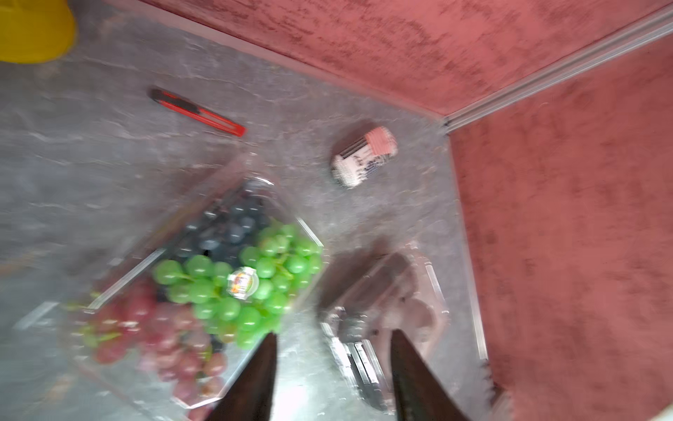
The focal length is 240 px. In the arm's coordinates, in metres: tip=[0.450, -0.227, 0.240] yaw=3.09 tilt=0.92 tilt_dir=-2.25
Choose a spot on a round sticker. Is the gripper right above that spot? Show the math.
Round sticker: at (243, 282)
Spot straight below the gripper: (235, 302)
Error right in the picture ~ 0.002 m
Error up in the picture ~ 0.017 m
Picture right, in the arm's axes = (cos(yaw), sin(yaw)) = (cos(3.09), sin(3.09)) = (-0.999, 0.052)
Picture up, in the arm's axes = (-sin(yaw), cos(yaw)) = (-0.052, -0.999)
Move = error right * picture right + error up * picture up = 0.002 * (-0.999, 0.052) + 0.017 * (-0.052, -0.999) = (-0.003, -0.017) m
Target = tip + move = (0.450, -0.227) + (-0.003, -0.017) = (0.447, -0.244) m
Length of the move = sqrt((-0.003)**2 + (-0.017)**2) = 0.017 m
Lined up (within 0.02 m)? 0.017 < 0.02, so yes
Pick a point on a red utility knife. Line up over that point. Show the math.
Red utility knife: at (197, 112)
Spot straight below the gripper: (235, 302)
Error right in the picture ~ -0.042 m
Error up in the picture ~ 0.195 m
Picture right, in the arm's axes = (cos(yaw), sin(yaw)) = (cos(3.09), sin(3.09)) = (-0.999, 0.052)
Picture up, in the arm's axes = (-sin(yaw), cos(yaw)) = (-0.052, -0.999)
Move = error right * picture right + error up * picture up = -0.042 * (-0.999, 0.052) + 0.195 * (-0.052, -0.999) = (0.032, -0.197) m
Target = tip + move = (0.450, -0.227) + (0.032, -0.197) = (0.482, -0.424) m
Length of the move = sqrt(0.032**2 + (-0.197)**2) = 0.200 m
Lined up before the move (within 0.02 m)? 0.200 >= 0.02, so no
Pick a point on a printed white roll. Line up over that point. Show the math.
Printed white roll: at (364, 156)
Spot straight below the gripper: (235, 302)
Error right in the picture ~ 0.199 m
Error up in the picture ~ 0.197 m
Picture right, in the arm's axes = (cos(yaw), sin(yaw)) = (cos(3.09), sin(3.09)) = (-0.999, 0.052)
Picture up, in the arm's axes = (-sin(yaw), cos(yaw)) = (-0.052, -0.999)
Move = error right * picture right + error up * picture up = 0.199 * (-0.999, 0.052) + 0.197 * (-0.052, -0.999) = (-0.209, -0.186) m
Target = tip + move = (0.450, -0.227) + (-0.209, -0.186) = (0.241, -0.413) m
Length of the move = sqrt((-0.209)**2 + (-0.186)**2) = 0.280 m
Lined up before the move (within 0.02 m)? 0.280 >= 0.02, so no
